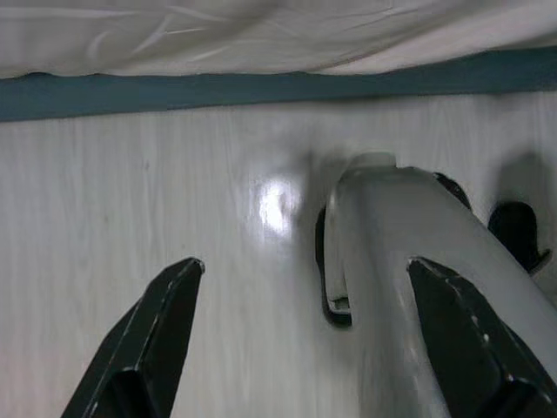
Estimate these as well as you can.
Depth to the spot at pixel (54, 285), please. 60.5 cm
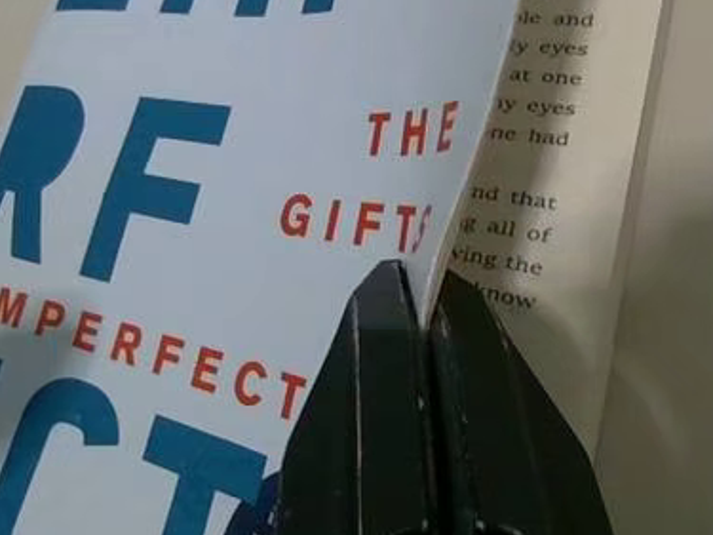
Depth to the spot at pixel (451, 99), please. 10.7 cm
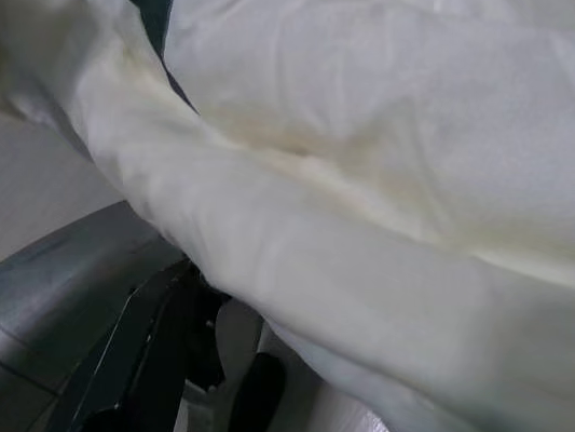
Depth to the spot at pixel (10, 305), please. 23.5 cm
